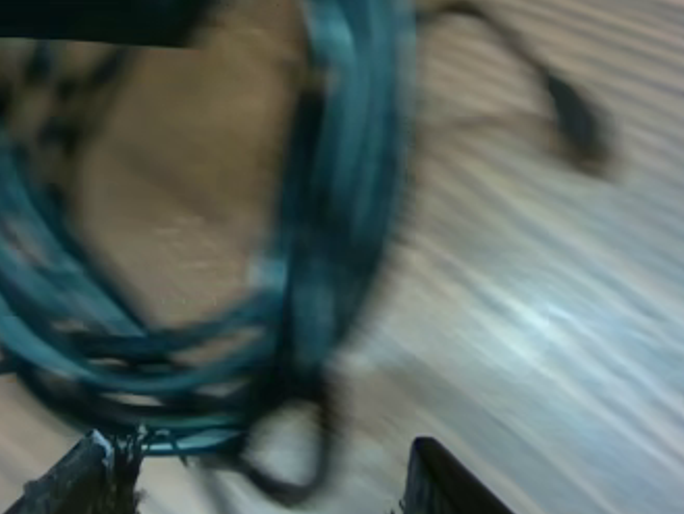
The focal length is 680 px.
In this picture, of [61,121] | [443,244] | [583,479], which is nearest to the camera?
[583,479]

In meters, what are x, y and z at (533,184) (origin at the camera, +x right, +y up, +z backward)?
(0.069, 0.027, -0.252)

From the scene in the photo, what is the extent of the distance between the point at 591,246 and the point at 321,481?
0.13 metres

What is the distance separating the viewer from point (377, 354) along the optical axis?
0.818 ft

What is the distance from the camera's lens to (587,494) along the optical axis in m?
0.23

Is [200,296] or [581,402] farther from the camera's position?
[200,296]

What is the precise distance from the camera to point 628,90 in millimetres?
252

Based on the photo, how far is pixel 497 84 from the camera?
0.26 meters

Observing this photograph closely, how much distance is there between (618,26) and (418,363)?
0.15m

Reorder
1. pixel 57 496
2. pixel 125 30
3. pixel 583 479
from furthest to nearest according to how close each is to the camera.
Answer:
pixel 583 479
pixel 125 30
pixel 57 496

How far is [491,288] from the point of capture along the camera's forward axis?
247mm

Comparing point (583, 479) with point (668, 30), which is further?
point (668, 30)

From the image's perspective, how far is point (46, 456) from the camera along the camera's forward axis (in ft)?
0.87

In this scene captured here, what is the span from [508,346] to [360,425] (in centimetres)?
5.9

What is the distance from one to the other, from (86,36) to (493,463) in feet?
0.61

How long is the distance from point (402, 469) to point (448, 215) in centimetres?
9.2

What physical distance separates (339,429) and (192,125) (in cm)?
13.9

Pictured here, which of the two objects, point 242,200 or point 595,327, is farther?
point 242,200

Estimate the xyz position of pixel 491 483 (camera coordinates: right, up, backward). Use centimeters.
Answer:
(4.9, -7.5, -23.3)

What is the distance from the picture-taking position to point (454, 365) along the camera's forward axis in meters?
0.24

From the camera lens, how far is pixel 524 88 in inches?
10.23

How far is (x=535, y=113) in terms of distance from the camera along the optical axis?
0.26 metres

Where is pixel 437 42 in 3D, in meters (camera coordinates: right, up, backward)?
(0.038, 0.086, -0.271)
